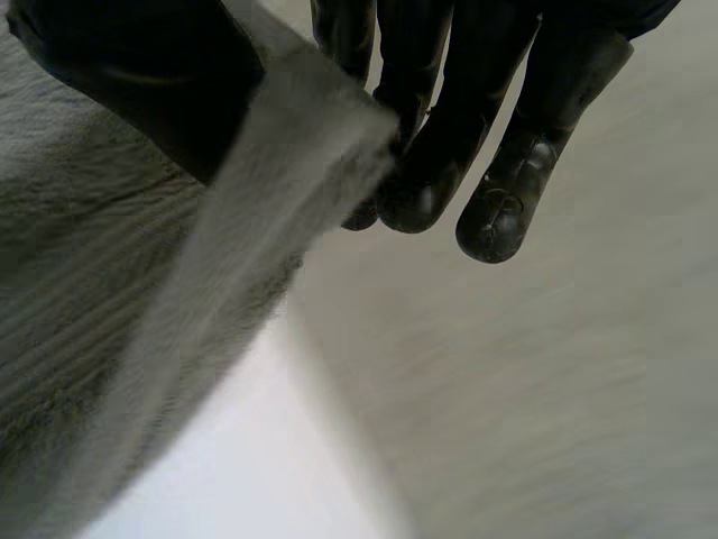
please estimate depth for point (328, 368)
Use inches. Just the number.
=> 23
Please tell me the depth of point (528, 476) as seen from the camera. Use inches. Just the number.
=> 22
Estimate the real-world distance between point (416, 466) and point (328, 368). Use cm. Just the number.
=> 17
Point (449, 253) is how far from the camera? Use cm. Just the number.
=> 55
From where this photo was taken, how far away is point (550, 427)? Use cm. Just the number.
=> 54
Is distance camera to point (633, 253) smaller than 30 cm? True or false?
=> False.
